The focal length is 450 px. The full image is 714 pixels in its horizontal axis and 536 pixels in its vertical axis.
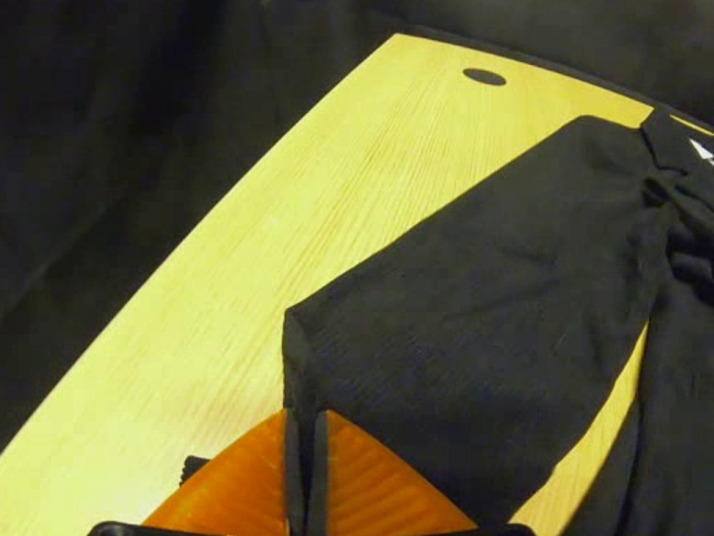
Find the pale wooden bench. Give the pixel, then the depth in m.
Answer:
(260,292), 0.213 m

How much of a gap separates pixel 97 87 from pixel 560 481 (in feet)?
1.578

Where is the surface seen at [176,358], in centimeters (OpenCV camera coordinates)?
(-7.9, 4.7, 17.9)

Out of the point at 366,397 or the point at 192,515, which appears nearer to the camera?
the point at 192,515

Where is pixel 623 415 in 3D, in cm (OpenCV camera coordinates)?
(13.0, 8.2, 17.3)

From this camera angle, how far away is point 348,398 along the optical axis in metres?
0.166

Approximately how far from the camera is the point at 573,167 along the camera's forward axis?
0.311 m

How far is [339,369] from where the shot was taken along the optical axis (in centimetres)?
17.6

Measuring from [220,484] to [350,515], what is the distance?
0.033 m

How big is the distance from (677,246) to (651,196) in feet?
0.195

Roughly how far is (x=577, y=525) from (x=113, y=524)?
166mm

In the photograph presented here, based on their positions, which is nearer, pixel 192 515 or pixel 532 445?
pixel 192 515

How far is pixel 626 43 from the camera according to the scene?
1.896ft

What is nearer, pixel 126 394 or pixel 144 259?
pixel 126 394

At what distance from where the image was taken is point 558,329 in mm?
200

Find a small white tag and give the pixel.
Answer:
(700, 148)

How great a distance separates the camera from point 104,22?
0.299 m

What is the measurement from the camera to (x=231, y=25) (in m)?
0.580

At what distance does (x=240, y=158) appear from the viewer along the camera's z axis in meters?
0.714
